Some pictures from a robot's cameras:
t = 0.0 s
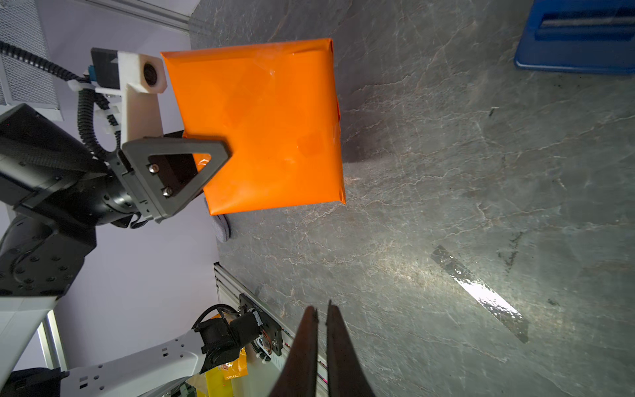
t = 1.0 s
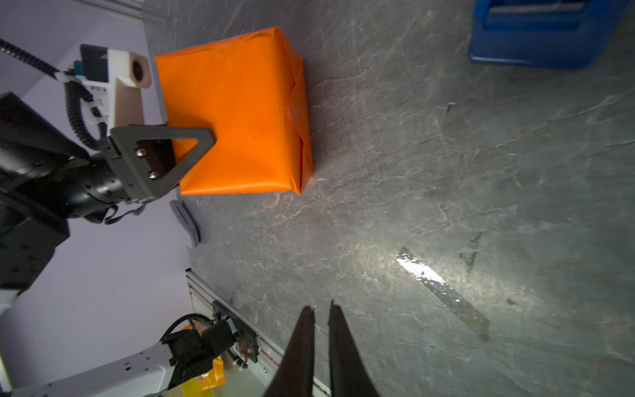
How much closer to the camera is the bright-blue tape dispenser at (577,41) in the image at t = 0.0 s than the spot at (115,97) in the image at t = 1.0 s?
0.109 metres
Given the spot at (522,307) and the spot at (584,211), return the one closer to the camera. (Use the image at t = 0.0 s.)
The spot at (584,211)
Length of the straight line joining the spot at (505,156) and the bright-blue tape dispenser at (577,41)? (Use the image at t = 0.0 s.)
Around 0.084 metres
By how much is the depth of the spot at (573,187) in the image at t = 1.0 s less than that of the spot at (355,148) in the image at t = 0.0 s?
0.146 metres
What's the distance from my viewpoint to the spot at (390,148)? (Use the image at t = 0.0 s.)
Around 0.248 metres
